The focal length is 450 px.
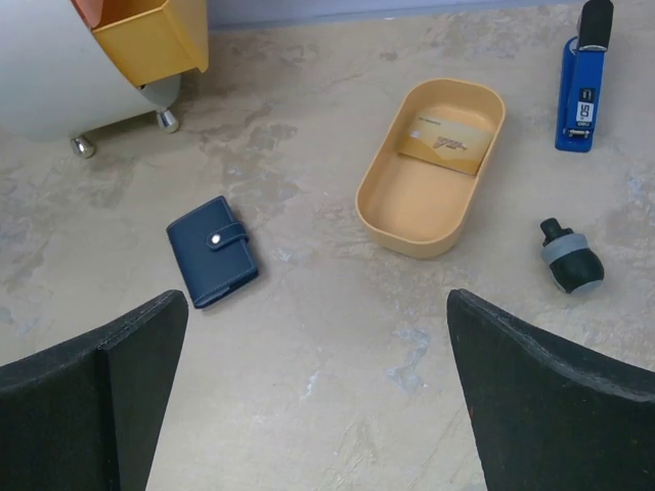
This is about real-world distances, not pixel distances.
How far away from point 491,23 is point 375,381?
1.460 feet

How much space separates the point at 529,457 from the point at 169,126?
0.563 m

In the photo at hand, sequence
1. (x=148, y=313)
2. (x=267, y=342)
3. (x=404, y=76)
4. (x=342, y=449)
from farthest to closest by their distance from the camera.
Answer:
(x=404, y=76), (x=267, y=342), (x=342, y=449), (x=148, y=313)

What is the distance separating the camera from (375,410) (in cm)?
38.1

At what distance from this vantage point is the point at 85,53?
419 mm

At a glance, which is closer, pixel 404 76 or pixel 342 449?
pixel 342 449

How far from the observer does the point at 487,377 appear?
0.375 ft

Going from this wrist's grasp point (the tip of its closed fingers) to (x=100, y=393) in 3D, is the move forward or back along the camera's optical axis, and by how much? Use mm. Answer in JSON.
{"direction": "back", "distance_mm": 59}

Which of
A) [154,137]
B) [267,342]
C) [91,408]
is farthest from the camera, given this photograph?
[154,137]

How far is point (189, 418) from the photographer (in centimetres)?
41.1

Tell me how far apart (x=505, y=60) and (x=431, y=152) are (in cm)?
15.6

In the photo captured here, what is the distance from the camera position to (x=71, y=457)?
7.9cm

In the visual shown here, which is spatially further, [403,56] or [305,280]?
[403,56]

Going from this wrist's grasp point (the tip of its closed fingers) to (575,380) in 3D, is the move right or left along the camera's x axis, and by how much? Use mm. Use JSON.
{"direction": "right", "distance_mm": 47}

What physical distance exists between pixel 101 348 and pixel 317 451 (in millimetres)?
326

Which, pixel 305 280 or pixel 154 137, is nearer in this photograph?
pixel 305 280

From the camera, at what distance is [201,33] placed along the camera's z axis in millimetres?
461

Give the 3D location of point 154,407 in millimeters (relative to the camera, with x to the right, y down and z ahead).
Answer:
(-47, 44, 120)

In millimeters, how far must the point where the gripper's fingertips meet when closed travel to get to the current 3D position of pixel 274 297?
302

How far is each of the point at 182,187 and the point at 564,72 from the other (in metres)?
0.441

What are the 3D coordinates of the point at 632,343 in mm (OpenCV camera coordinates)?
(249, 80, 361)

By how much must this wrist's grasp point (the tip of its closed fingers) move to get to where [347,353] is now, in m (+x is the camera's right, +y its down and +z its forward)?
(0.022, 0.081, 0.258)

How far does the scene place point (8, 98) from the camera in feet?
1.488

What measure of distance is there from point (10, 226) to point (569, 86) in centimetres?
68.2

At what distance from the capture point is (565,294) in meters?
0.389

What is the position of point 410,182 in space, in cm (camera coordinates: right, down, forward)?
(8.7, -6.6, 46.8)

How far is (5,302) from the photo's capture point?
51.5 centimetres
